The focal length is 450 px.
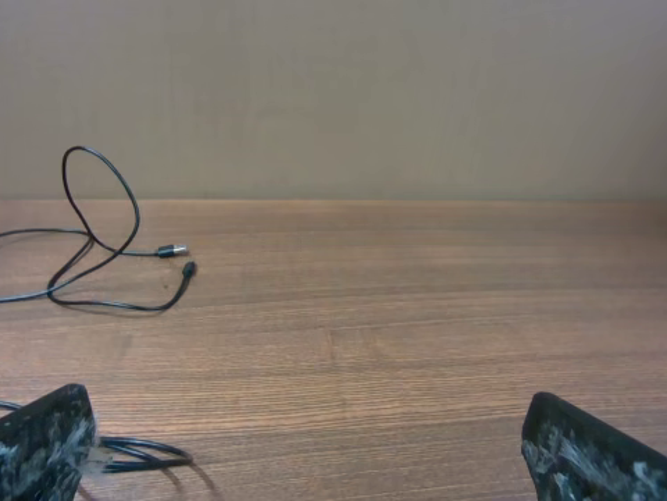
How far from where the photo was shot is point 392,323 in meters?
0.405

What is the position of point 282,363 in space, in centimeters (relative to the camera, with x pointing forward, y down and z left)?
(34.9, 8.8, 4.0)

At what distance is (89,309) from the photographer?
0.384 metres

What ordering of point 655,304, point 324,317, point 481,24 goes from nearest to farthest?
point 324,317, point 655,304, point 481,24

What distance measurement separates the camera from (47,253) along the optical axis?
455 mm

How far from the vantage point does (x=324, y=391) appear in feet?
1.079

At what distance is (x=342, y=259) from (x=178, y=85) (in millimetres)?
290

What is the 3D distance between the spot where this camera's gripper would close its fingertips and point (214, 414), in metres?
0.234

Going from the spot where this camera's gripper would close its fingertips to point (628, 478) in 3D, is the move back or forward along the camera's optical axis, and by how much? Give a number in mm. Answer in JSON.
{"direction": "back", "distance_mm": 27}

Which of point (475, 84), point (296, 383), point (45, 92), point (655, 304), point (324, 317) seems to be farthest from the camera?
point (475, 84)

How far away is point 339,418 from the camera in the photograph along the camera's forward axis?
309 mm

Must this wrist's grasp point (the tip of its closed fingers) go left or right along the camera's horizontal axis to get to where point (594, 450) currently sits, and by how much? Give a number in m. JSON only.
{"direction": "right", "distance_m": 0.048}

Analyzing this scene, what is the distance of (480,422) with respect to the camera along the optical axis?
0.317 meters

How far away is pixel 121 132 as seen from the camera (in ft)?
1.811

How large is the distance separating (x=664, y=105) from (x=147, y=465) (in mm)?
783

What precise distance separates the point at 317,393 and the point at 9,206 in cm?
47.4

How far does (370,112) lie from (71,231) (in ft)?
1.289

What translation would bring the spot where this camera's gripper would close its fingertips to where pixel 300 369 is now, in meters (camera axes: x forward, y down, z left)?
(0.250, 0.057, 0.020)

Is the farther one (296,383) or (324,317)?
(324,317)

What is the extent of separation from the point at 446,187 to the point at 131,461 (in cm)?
54.2

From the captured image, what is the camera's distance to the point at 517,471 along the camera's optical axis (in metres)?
0.286

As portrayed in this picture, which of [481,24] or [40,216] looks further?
[481,24]

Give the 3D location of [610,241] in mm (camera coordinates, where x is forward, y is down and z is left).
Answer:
(589, -12, -355)

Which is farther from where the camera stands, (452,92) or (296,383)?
(452,92)

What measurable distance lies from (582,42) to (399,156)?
273 millimetres

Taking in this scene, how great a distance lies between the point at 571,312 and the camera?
0.444 metres

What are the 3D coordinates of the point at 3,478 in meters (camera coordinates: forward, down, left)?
(0.066, 0.035, 0.051)
